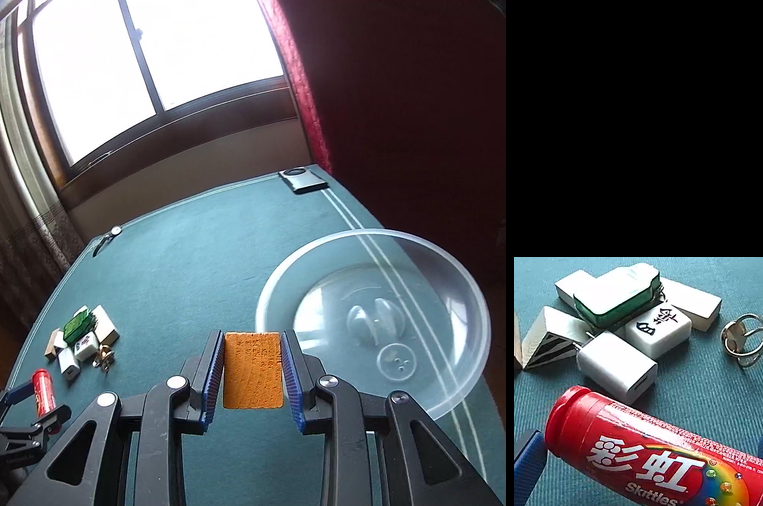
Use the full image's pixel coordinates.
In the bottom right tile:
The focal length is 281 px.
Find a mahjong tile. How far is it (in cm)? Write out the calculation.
Pixel: (659, 327)
Endpoints: (646, 312), (670, 350)
Span in pixels = √((670 - 646)² + (350 - 312)²) = 45 px
Real span ≈ 3.3 cm
Depth = focal length · real span / span in pixels = 281 · 3.3 / 45 = 20.6 cm
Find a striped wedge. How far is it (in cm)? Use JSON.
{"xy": [551, 338], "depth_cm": 18.3}
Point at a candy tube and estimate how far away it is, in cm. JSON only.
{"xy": [660, 461], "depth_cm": 9.3}
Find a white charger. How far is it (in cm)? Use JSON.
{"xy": [617, 366], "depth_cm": 16.8}
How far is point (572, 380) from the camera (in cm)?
18.7
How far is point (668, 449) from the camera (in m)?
0.095
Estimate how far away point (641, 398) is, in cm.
17.7
